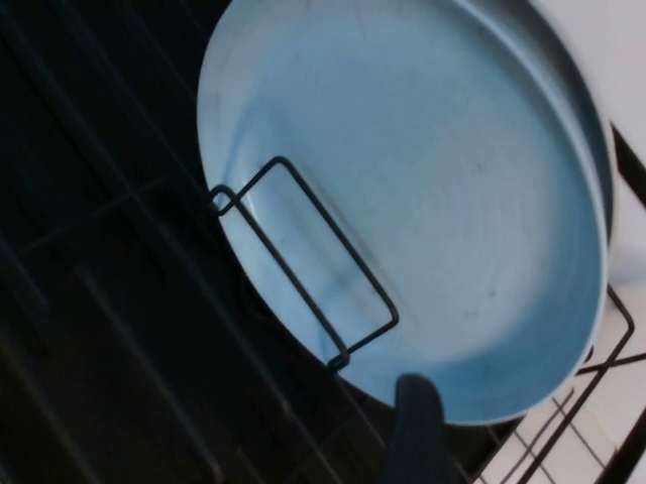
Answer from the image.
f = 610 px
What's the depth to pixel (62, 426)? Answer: 27.6cm
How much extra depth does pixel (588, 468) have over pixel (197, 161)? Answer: 5.7cm
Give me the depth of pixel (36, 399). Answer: 27.4cm
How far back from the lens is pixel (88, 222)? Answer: 31.5cm
